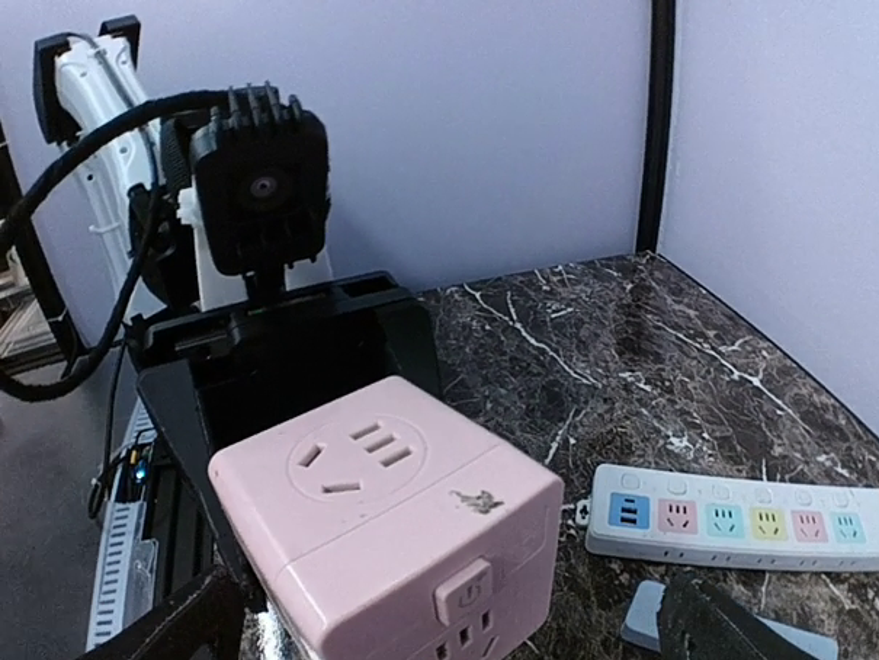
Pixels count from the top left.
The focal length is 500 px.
Moving the white power strip at (650, 515) away from the photo's centre by pushing: which side is the pusher on, right or left? left
Suppose the pink adapter block at (395, 526) stays put and the white power strip at (650, 515) gets nudged toward it. Seen from the camera, does the white power strip at (650, 515) slide left or right? left
Does `assert z(the pink adapter block at (395, 526)) <= z(the white power strip at (650, 515))` pass, with z the distance along the camera's optical axis? yes
To bring the camera into contact with one of the white power strip at (650, 515) or the pink adapter block at (395, 526), which needs less travel? the pink adapter block
